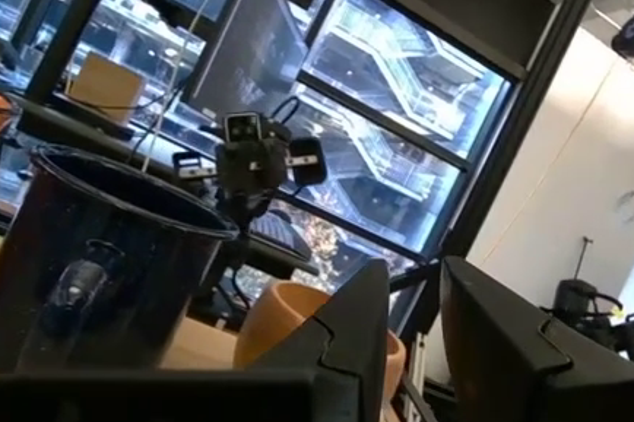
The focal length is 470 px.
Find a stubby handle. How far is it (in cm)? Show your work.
Position in the image: (83, 281)
Opposite edges: (48, 298), (87, 319)
Size in pixels = √((87 - 48)² + (319 - 298)²) = 44 px
Physical size ≈ 1.6 cm
Depth = focal length · physical size / size in pixels = 470 · 1.6 / 44 = 17.1 cm
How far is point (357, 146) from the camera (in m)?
3.847
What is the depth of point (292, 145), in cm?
63.7
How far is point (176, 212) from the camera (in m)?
0.287
